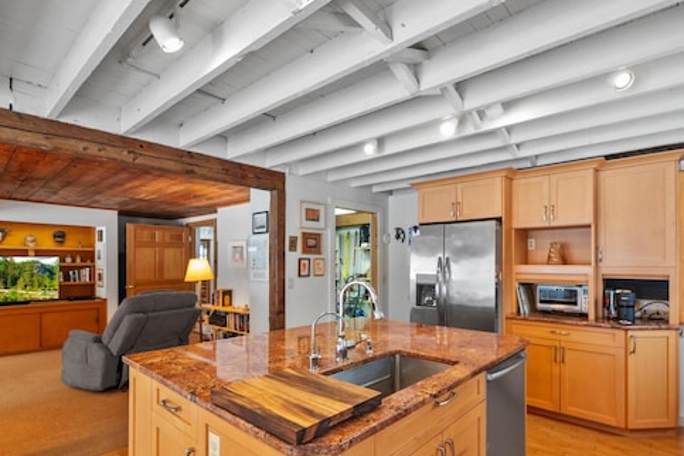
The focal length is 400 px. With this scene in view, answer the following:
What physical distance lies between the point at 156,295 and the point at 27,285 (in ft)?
12.5

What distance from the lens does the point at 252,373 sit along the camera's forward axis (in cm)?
170

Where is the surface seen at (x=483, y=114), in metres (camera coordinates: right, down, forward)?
(1.03, -0.81, 2.89)

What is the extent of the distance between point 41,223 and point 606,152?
792 cm

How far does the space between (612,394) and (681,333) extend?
793 millimetres

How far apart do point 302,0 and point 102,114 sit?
2159mm

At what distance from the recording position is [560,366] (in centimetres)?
328

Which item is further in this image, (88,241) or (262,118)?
(88,241)

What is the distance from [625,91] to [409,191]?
139 inches

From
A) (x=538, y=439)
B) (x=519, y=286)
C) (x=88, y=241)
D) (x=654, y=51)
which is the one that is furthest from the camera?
(x=88, y=241)

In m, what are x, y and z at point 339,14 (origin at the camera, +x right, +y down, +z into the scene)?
(0.00, -0.91, 1.79)

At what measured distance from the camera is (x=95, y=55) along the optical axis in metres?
1.93

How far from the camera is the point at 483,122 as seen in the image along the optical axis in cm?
288

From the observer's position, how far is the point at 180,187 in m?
5.32

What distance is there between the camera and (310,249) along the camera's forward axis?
4.69 meters

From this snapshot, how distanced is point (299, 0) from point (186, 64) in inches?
39.8

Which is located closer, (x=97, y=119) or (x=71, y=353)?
(x=97, y=119)

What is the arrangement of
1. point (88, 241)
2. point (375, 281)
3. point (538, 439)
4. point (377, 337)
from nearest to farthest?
1. point (377, 337)
2. point (538, 439)
3. point (375, 281)
4. point (88, 241)

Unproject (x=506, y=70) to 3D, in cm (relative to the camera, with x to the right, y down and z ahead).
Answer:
(94, -89, 229)

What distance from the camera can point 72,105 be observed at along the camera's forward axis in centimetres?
289

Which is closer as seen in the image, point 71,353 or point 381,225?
point 71,353

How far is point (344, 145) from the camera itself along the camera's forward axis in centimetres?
334

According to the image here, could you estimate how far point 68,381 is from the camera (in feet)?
14.6
